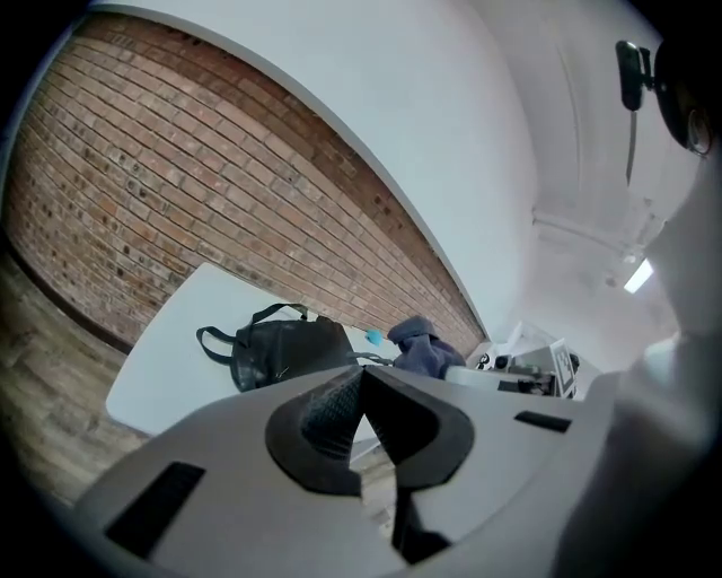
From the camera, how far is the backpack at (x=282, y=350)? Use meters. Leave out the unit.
0.382
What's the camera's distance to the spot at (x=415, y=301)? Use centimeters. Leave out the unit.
119.8
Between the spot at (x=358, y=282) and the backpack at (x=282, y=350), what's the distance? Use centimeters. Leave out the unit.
57.3
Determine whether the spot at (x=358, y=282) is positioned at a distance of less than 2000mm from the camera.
yes
